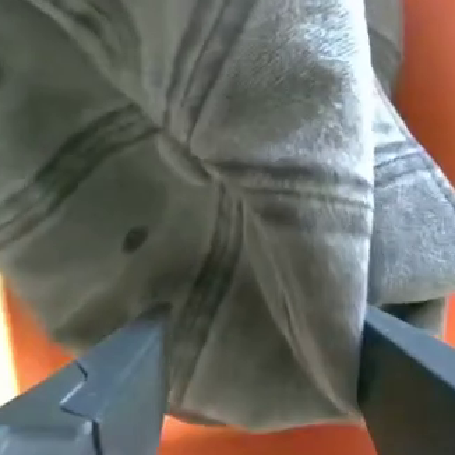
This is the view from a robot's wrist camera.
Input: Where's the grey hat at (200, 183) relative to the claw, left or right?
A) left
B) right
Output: A
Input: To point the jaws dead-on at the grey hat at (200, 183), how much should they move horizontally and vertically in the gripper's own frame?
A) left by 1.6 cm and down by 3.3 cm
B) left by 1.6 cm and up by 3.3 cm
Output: B
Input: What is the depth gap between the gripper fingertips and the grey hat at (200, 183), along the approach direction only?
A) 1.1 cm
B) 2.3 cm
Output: A
